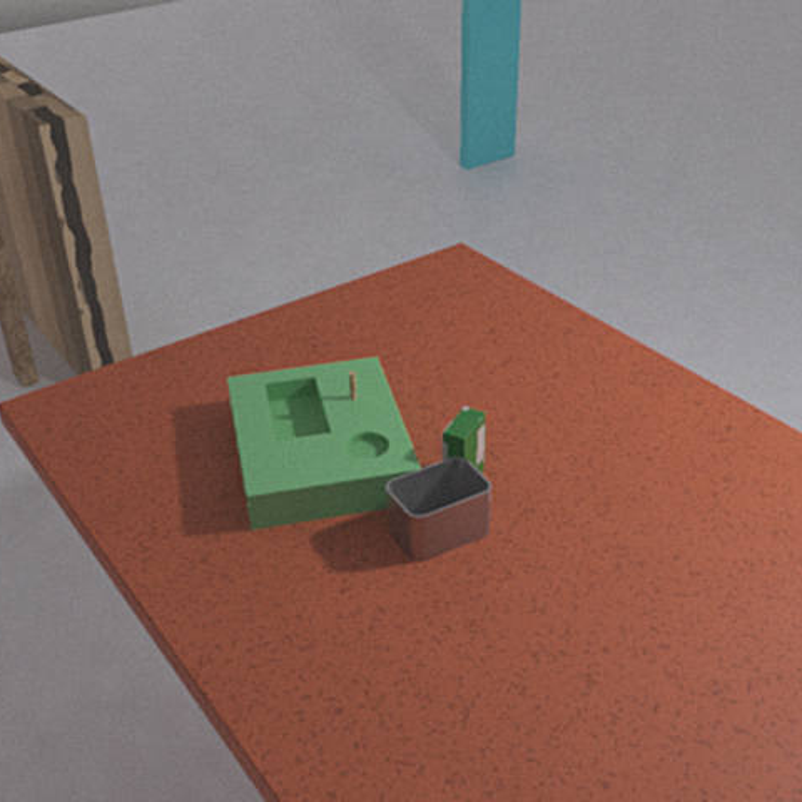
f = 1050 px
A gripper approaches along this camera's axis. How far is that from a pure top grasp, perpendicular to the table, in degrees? 56°
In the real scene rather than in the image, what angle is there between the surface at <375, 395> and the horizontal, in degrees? 0°
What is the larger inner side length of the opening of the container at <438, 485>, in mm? 82 mm
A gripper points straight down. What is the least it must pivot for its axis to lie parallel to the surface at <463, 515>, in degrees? 0°
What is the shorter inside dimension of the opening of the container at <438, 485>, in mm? 56 mm
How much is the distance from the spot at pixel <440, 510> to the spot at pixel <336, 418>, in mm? 187 mm
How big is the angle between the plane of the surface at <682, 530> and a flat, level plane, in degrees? 0°
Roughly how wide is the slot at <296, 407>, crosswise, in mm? 54 mm
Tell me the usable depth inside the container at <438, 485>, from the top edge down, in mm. 51 mm
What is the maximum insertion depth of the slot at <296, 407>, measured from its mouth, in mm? 24 mm
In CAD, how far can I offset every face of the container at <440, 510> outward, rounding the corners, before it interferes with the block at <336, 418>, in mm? 12 mm
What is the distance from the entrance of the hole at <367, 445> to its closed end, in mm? 10 mm
